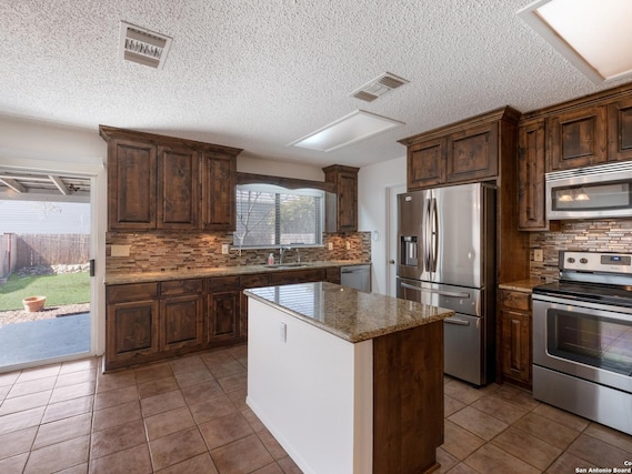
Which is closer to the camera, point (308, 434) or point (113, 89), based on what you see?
point (308, 434)

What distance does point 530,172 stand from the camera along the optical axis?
2920 millimetres

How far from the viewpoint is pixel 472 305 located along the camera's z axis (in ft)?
9.23

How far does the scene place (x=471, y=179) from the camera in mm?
3060

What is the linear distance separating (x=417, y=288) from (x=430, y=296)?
164 millimetres

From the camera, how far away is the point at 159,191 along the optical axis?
3.57 metres

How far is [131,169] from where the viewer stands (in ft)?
11.2

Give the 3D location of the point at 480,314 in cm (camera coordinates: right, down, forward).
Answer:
(143, 68, 277)

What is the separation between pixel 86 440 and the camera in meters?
2.10

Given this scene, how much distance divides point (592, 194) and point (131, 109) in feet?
12.9

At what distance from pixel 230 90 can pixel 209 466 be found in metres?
2.55

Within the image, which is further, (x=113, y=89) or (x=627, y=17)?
(x=113, y=89)

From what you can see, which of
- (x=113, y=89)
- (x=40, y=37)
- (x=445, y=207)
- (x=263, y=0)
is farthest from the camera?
(x=445, y=207)

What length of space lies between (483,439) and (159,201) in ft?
12.0

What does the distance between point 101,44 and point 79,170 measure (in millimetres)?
2044

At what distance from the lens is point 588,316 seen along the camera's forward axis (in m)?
2.30

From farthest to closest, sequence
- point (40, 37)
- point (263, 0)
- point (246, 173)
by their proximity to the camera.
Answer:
point (246, 173), point (40, 37), point (263, 0)

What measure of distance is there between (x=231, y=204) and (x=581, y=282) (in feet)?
12.1

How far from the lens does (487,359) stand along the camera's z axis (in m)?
2.80

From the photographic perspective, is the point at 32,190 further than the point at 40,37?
Yes

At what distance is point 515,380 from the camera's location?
278 cm

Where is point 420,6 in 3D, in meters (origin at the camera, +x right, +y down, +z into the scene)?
(0.51, -1.13, 1.56)

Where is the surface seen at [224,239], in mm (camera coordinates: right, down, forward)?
(-1243, 30, 4341)
